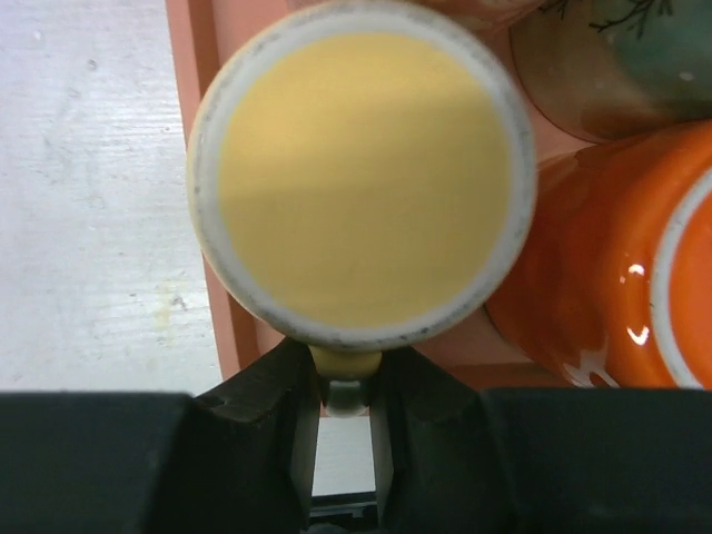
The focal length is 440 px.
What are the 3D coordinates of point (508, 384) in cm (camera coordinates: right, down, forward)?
(6.5, 4.9, 18.1)

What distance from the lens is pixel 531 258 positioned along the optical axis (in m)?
0.130

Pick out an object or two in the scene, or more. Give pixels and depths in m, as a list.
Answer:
- yellow mug (356, 177): 0.081 m
- orange mug (601, 267): 0.098 m
- orange tray (206, 67): 0.149 m

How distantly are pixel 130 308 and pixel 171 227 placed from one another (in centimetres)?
4.2

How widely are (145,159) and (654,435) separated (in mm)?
193

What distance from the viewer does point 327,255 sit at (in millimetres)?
82

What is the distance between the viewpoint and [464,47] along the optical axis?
0.263 ft

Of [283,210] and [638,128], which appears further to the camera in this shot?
[638,128]

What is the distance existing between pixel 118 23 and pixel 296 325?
0.159 metres

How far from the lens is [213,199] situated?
3.16 inches

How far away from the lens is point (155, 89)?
17.5 centimetres

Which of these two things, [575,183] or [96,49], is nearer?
[575,183]

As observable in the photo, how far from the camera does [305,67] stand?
79mm

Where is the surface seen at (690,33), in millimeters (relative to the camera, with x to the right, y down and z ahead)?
(76, -52, 98)

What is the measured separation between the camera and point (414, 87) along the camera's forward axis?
80 mm

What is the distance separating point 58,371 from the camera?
0.197m

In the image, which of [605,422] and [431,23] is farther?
[431,23]

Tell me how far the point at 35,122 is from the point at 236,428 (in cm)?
19.1
